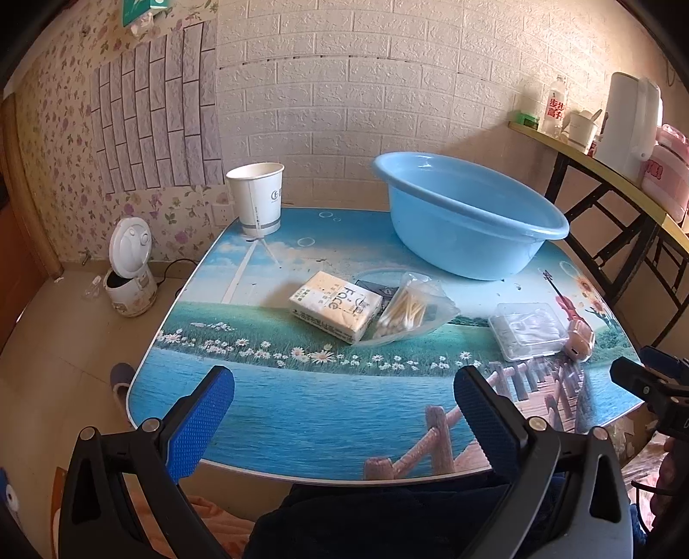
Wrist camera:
closer one? the surface at (250, 231) / the surface at (208, 206)
surface at (250, 231)
The surface at (394, 417) from the surface at (400, 471), distance, in cm?
4.0
Depth to the surface at (394, 417), please. (in cm)
16.4
Compute the depth of the surface at (441, 333) in camera coordinates. (in cm)
22.3
What's the depth of the surface at (405, 120) in this frame, in cm?
63.1
The surface at (400, 471) or the surface at (405, 104), farther from camera?
surface at (405, 104)
